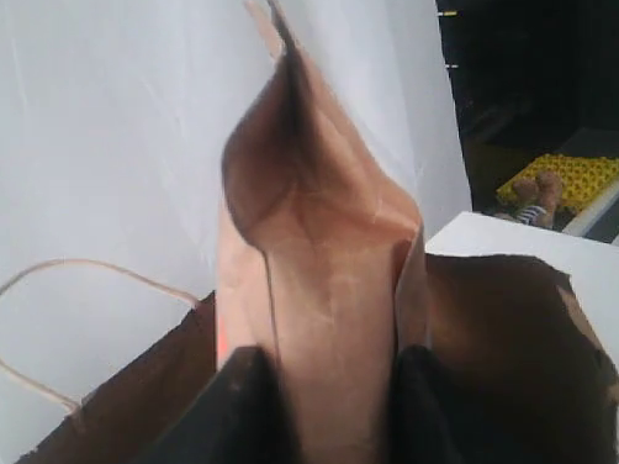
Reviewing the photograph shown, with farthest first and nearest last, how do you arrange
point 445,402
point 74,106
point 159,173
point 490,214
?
point 490,214 → point 159,173 → point 74,106 → point 445,402

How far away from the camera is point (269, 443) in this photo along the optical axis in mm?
83

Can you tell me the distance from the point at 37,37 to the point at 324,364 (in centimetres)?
46.5

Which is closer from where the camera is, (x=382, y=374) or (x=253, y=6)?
(x=382, y=374)

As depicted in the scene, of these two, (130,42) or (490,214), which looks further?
(490,214)

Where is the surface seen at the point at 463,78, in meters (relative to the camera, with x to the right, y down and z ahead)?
(0.676, -0.676, 2.660)

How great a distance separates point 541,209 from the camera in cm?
178.4

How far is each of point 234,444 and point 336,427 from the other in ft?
0.06

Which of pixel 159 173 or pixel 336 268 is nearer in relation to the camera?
pixel 336 268

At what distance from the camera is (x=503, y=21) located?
2.41m

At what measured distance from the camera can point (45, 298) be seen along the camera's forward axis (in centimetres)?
51.5

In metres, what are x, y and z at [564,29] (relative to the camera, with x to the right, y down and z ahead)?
(0.929, -0.740, 2.204)

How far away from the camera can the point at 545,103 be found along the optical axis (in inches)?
95.80

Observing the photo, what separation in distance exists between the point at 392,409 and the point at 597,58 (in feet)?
7.84

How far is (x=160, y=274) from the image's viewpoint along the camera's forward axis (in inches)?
22.96

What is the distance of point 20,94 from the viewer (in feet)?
1.55

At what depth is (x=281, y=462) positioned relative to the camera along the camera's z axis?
0.315ft

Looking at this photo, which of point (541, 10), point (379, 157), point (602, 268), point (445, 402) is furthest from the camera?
point (541, 10)

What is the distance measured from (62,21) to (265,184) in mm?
452

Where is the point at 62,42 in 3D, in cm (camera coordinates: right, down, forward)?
(-19.4, -14.9, 48.5)

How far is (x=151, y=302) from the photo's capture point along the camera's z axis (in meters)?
0.58

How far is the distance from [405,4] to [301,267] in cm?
69.1
